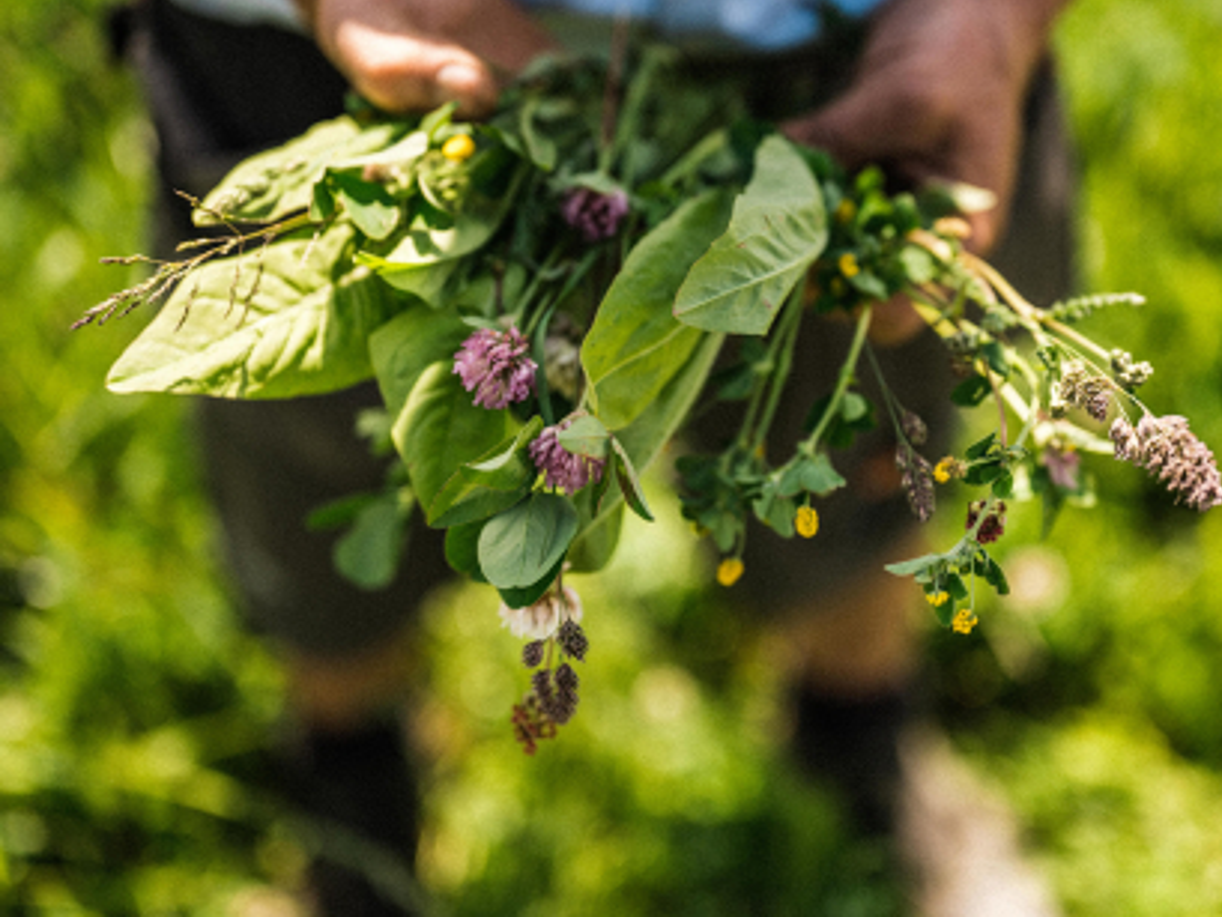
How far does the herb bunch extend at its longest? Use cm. 34.3 cm
